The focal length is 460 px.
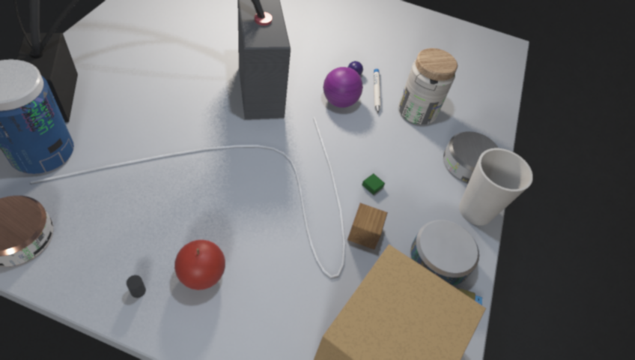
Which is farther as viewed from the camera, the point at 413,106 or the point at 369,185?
the point at 413,106

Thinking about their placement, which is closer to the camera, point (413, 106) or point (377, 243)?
point (377, 243)

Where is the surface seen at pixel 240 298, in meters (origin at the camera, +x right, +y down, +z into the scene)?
(-0.094, 0.145, 0.565)

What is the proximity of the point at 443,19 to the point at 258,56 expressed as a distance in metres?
0.52

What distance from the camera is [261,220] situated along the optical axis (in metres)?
0.64

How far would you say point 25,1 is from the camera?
196.4cm

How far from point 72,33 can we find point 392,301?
0.72m

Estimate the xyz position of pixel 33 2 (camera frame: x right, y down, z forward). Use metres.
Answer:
(-0.366, -0.228, 0.595)

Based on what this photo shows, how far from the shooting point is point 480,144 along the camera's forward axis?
2.384 feet

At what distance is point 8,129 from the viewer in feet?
1.83

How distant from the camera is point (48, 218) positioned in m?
0.57

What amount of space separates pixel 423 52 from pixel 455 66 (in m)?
0.05

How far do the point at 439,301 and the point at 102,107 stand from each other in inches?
22.60

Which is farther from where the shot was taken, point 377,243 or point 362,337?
point 377,243

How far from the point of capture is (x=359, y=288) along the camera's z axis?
48.5cm

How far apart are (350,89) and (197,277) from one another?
1.253 feet

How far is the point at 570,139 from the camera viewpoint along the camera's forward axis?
1860 mm

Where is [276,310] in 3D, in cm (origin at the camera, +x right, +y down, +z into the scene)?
(-4.9, 15.8, 56.1)

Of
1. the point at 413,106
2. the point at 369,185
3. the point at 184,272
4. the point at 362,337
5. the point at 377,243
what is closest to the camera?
the point at 362,337

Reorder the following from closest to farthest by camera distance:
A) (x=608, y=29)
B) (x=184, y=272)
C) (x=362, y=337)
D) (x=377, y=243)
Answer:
(x=362, y=337)
(x=184, y=272)
(x=377, y=243)
(x=608, y=29)

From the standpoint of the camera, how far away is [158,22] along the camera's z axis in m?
0.87

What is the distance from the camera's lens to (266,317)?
0.56m

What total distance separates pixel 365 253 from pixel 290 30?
494mm
